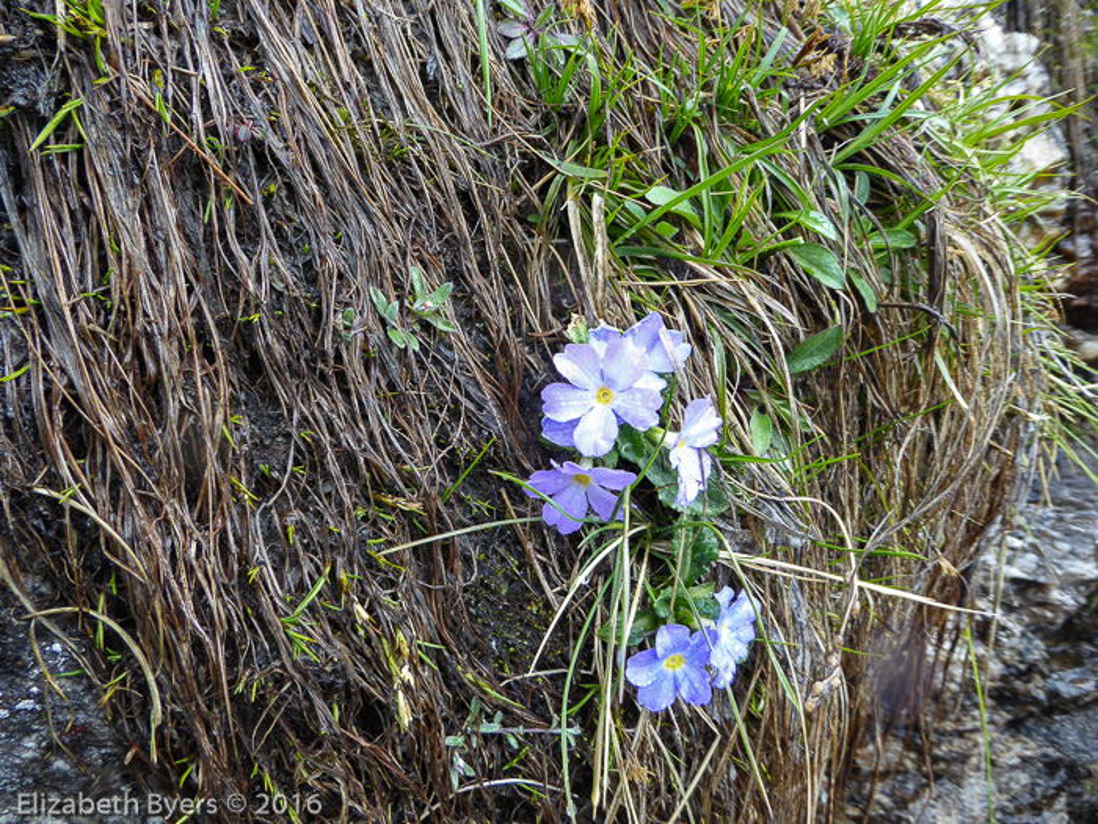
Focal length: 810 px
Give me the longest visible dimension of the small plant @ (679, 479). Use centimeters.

7.7 cm

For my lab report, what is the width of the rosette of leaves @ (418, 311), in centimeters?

1.4 cm

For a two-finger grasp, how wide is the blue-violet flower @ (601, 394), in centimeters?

2.5 cm

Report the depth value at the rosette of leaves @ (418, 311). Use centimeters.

16.4 cm

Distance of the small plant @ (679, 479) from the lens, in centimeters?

16.0 cm

